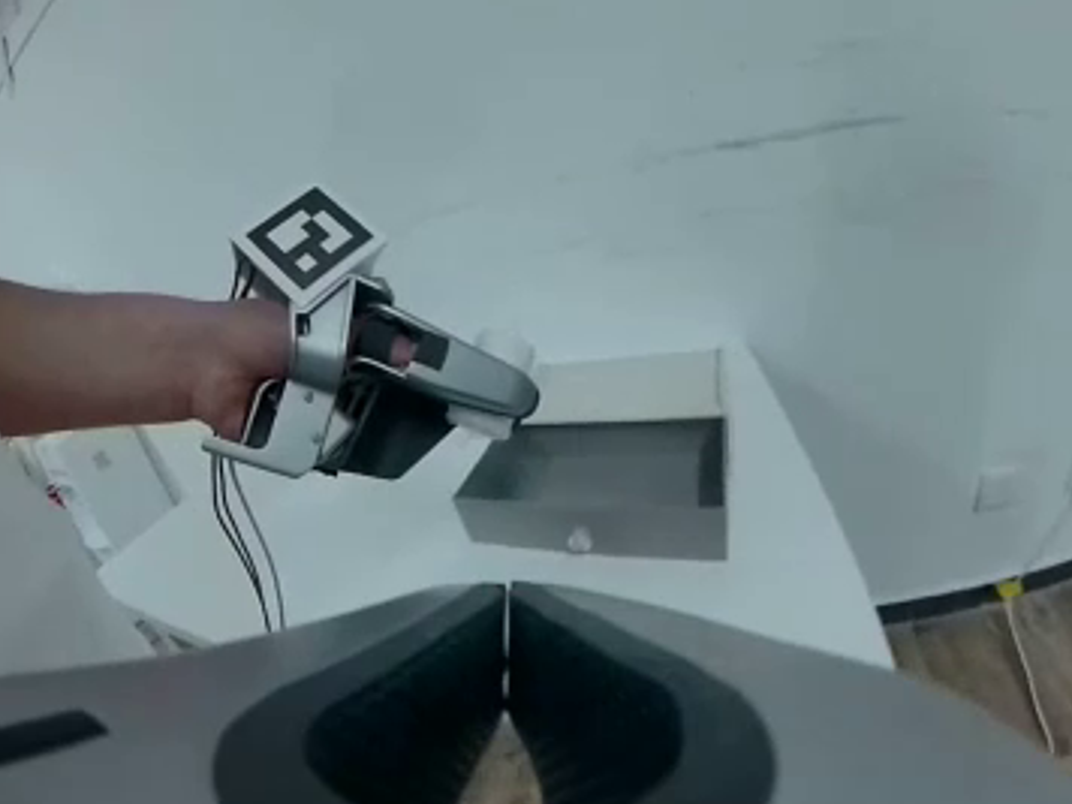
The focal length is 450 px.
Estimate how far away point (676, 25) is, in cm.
50.7
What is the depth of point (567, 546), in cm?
32.4
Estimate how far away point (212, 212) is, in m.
0.771
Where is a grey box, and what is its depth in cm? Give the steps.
Position in the image: (642, 489)
Endpoints: (462, 489), (724, 489)
Size in the image = 724 − 462 = 262 px
Real size ≈ 20.6 cm
Depth = focal length × real size / size in the image = 450 × 20.6 / 262 = 35.4 cm
